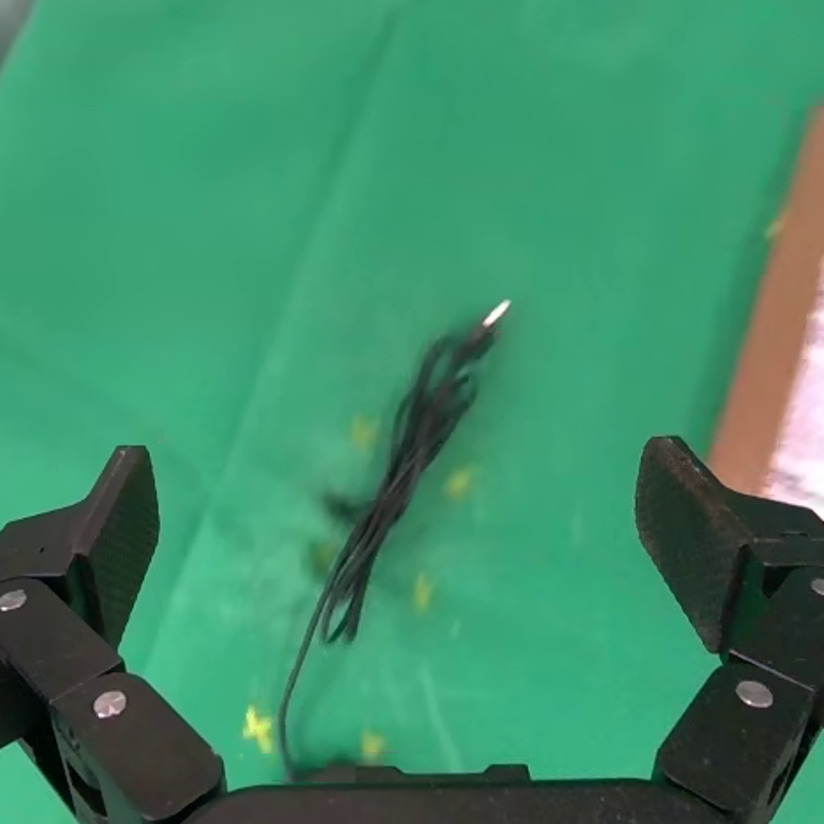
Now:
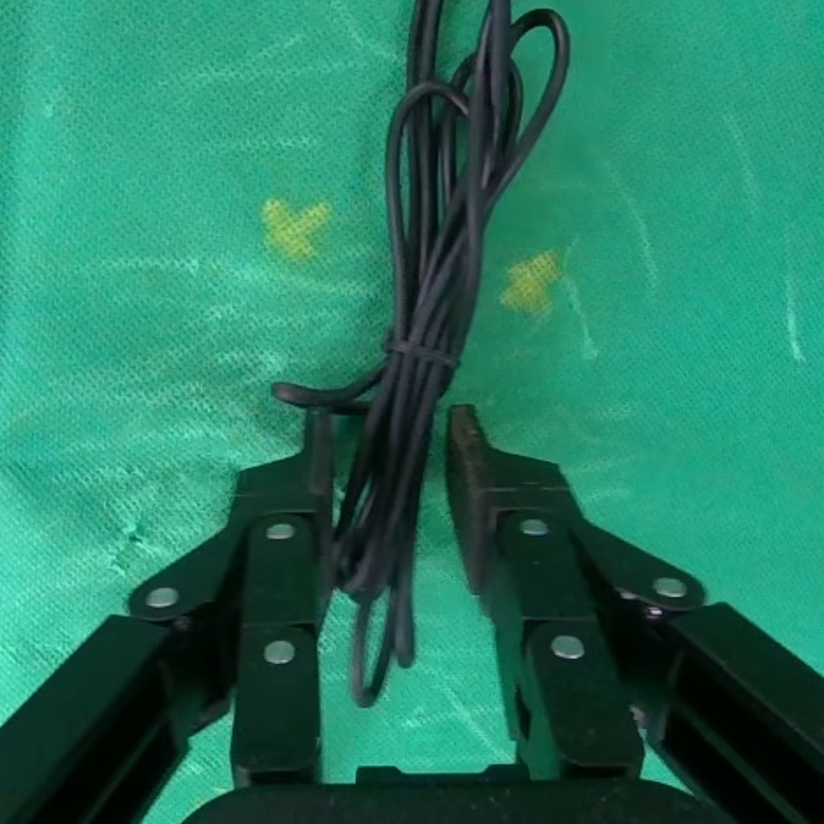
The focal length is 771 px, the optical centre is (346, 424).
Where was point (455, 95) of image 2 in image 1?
[440, 397]
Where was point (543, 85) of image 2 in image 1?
[477, 399]
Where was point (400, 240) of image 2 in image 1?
[406, 449]
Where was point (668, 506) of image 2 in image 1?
[503, 601]
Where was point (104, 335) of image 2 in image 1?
[273, 460]
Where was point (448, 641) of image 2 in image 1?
[387, 644]
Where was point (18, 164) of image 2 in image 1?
[260, 384]
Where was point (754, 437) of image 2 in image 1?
[549, 576]
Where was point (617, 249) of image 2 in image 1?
[497, 474]
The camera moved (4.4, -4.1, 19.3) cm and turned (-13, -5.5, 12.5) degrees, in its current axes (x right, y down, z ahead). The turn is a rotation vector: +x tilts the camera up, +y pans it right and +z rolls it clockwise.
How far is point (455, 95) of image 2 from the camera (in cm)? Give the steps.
Match in image 1: (440, 397)
Lens distortion: small
With the camera's turn undone = (440, 397) rotated by (13, 5.5, -12.5) degrees = (493, 187)
Shift in y = 187 - 95 = 92 px
Pixels from centre = 187 - 424 = -237 px
Depth = (focal length * move down - pixels from centre * move ahead) / shift = (771 * (-4.1) - (-237) * 19.3) / 92 = (-3161.1 - (-4574.1)) / 92 = 1413 / 92 = 15.4 cm
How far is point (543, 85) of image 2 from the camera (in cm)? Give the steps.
Match in image 1: (477, 399)
Lens distortion: small
With the camera's turn undone = (477, 399) rotated by (13, 5.5, -12.5) degrees = (532, 180)
Shift in y = 180 - 85 = 95 px
Pixels from centre = 180 - 424 = -244 px
Depth = (focal length * move down - pixels from centre * move ahead) / shift = (771 * (-4.1) - (-244) * 19.3) / 95 = (-3161.1 - (-4709.2)) / 95 = 1548.1 / 95 = 16.3 cm
